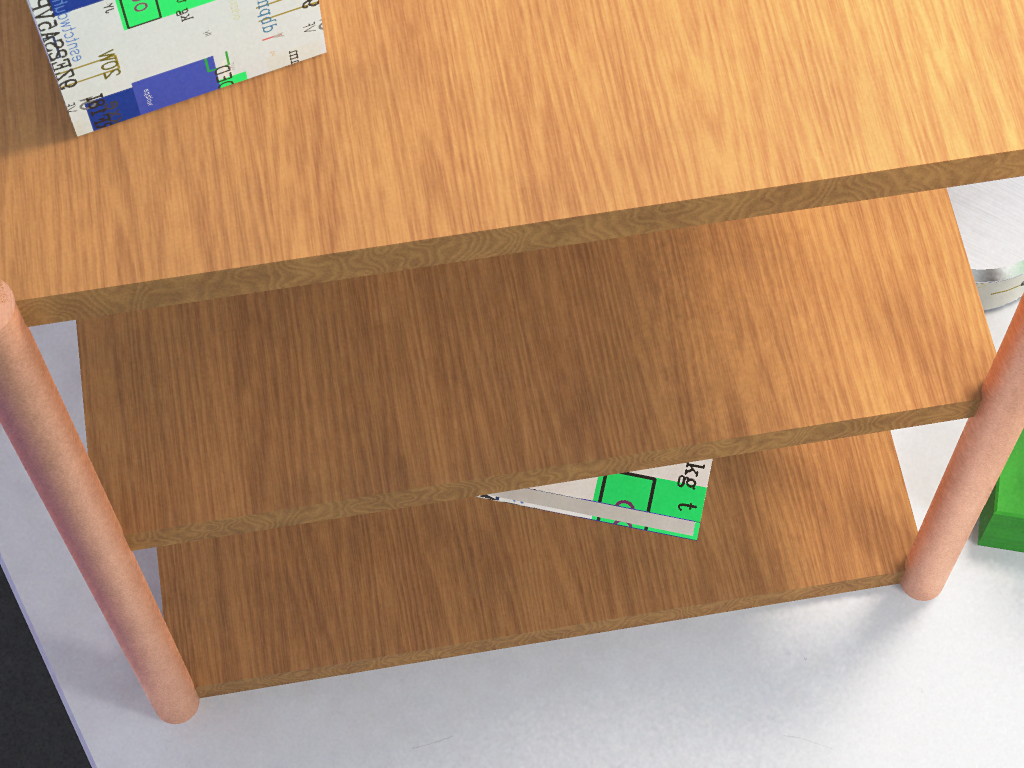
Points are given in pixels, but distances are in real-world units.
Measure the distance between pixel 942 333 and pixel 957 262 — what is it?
2.9cm

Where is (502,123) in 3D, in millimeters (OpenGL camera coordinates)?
(-3, 71, -579)

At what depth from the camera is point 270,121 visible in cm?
58.0

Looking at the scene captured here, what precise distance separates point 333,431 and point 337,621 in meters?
0.17

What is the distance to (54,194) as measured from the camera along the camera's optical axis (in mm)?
570

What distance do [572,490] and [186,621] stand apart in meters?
0.17

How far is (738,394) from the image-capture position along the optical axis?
725 millimetres

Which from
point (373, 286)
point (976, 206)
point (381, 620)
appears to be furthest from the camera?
point (976, 206)

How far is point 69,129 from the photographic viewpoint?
22.80 inches

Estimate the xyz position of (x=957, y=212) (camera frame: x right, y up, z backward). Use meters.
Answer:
(0.195, 0.075, -0.923)

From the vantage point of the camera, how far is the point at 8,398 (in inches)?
23.00

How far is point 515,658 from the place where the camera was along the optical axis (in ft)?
2.86

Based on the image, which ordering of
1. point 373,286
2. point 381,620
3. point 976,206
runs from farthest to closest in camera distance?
point 976,206
point 381,620
point 373,286

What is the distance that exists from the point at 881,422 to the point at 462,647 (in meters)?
0.22

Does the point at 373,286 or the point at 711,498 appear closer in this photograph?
the point at 373,286

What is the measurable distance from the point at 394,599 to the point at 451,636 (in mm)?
29

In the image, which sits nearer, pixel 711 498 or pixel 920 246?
pixel 920 246

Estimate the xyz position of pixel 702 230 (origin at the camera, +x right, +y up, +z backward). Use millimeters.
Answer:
(68, 55, -753)

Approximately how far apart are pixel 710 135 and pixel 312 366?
0.21 m

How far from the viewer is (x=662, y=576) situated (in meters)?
0.87

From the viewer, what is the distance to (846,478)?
89.0 centimetres

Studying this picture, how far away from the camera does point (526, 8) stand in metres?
0.60
